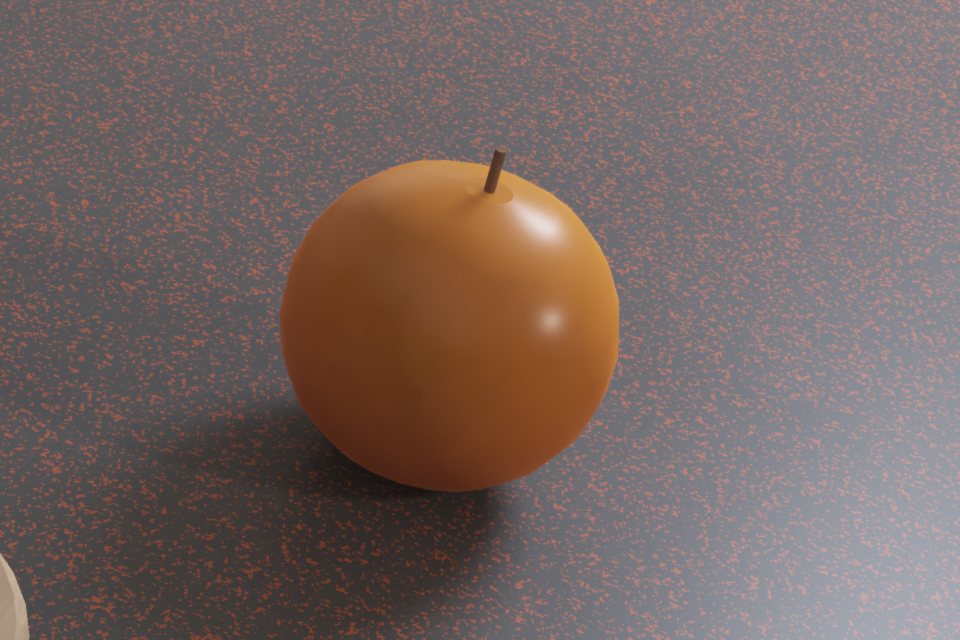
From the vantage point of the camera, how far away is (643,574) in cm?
59.0

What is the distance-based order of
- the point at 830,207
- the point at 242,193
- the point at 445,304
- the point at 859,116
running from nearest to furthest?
the point at 445,304 < the point at 242,193 < the point at 830,207 < the point at 859,116

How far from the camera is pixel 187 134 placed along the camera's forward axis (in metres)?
0.71

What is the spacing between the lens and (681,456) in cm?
63.6

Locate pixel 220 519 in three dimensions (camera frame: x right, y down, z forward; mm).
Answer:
(-55, 42, 568)

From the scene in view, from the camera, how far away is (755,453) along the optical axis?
646 mm

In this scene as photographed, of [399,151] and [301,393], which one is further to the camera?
[399,151]

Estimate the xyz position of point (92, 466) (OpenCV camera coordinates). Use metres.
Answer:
(-0.083, 0.031, 0.572)

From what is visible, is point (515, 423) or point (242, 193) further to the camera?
point (242, 193)

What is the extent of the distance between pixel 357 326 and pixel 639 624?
8.9 cm

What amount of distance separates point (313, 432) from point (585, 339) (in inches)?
2.89

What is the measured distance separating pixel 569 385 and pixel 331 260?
0.187 feet

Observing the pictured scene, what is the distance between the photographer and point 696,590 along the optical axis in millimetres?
590

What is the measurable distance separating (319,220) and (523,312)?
5.5cm

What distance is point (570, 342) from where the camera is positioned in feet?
1.85

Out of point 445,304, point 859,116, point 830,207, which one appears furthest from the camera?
point 859,116

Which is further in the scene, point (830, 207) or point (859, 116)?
point (859, 116)

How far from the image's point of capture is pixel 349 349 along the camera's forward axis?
561 millimetres

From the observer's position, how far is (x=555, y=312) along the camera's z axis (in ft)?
1.84

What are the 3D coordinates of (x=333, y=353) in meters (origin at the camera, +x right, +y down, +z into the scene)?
(-0.031, 0.007, 0.564)

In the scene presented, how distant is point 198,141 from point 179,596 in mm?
197

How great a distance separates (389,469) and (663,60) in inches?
11.43

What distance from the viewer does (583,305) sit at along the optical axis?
0.57 metres
